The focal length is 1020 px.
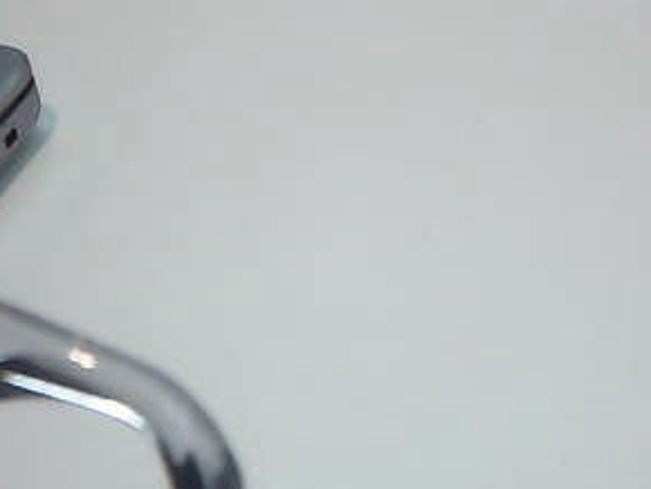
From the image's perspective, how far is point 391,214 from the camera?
9.19 inches

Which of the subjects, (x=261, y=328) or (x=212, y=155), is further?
(x=212, y=155)

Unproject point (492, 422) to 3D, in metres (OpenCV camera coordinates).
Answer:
(0.031, 0.033, 0.191)

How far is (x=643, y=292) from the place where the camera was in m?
0.21

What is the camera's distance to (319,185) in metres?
0.24

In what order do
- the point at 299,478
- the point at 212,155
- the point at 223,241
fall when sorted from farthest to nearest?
the point at 212,155 > the point at 223,241 > the point at 299,478

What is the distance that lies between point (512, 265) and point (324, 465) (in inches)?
2.45

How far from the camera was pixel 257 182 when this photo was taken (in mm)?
245

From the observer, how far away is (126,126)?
10.41 inches

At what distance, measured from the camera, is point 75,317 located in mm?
218

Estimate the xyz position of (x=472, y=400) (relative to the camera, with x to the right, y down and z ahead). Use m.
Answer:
(0.028, 0.030, 0.195)

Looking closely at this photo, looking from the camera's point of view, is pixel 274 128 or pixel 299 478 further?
pixel 274 128

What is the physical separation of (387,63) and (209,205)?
0.07 meters

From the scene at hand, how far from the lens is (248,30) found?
29.4 cm

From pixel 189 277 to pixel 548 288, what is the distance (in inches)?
3.04

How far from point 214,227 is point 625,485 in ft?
0.35

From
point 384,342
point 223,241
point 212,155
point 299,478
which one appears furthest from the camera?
point 212,155

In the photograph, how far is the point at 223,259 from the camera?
0.744 ft

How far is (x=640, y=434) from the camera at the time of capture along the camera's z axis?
187 millimetres

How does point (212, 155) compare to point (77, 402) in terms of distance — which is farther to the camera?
point (212, 155)

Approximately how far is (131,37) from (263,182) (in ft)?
0.26

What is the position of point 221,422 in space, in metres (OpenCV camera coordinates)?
(-0.020, 0.034, 0.196)
